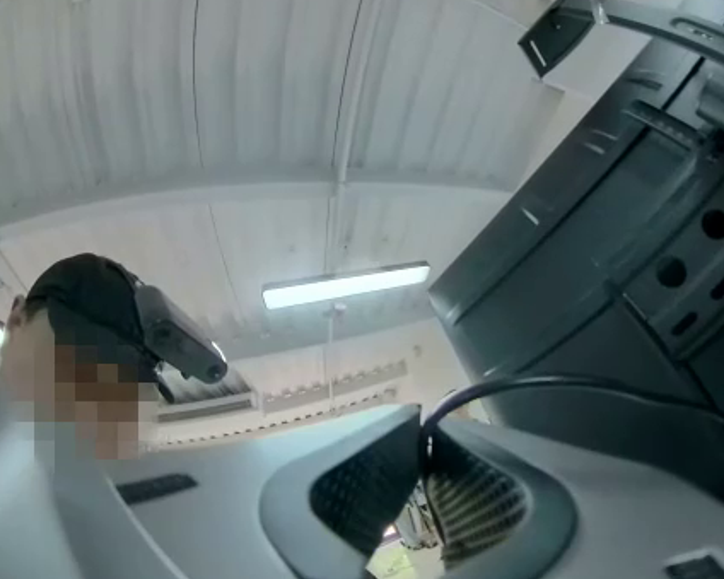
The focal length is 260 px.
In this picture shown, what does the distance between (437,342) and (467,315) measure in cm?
334.2

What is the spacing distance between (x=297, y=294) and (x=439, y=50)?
1716 mm

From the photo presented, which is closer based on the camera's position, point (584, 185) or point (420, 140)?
point (584, 185)

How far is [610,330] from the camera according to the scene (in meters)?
0.23

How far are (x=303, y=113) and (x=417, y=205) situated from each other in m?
1.04

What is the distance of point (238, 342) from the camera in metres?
2.65

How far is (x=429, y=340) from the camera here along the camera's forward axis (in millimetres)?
3780

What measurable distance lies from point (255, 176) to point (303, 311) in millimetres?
1459

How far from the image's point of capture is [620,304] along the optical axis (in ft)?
0.73

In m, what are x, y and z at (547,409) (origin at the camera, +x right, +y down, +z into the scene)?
(0.260, 0.184, 0.297)

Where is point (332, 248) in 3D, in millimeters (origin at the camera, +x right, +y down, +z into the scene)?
(-229, -306, 1961)

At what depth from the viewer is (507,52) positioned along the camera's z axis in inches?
42.14

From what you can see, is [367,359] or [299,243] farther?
[367,359]

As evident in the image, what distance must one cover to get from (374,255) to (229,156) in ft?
4.24

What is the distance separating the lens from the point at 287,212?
5.571ft

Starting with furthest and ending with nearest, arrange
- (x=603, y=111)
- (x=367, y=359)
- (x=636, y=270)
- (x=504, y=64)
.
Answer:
(x=367, y=359)
(x=504, y=64)
(x=603, y=111)
(x=636, y=270)

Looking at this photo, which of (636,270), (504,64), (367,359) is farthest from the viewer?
(367,359)

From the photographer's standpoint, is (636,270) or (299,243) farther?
(299,243)

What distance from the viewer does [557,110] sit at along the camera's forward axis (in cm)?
141.9

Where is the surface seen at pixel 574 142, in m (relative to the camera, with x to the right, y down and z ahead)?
(0.349, -0.253, 0.299)

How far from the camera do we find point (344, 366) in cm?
389.5

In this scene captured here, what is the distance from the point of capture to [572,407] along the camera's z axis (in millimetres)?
264

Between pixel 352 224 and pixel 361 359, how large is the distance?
2.55 m
